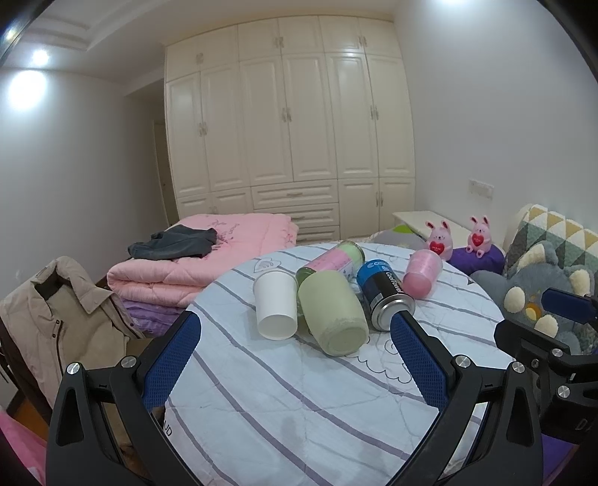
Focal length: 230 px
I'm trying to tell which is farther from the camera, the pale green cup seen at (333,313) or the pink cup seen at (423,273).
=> pink cup
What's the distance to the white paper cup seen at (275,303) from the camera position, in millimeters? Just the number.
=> 299
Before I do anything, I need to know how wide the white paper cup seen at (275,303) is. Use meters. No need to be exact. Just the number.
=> 0.06
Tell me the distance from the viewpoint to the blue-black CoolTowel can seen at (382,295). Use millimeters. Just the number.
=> 283
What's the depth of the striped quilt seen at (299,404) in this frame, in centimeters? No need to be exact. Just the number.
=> 20
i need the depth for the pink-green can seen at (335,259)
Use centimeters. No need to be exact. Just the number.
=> 39
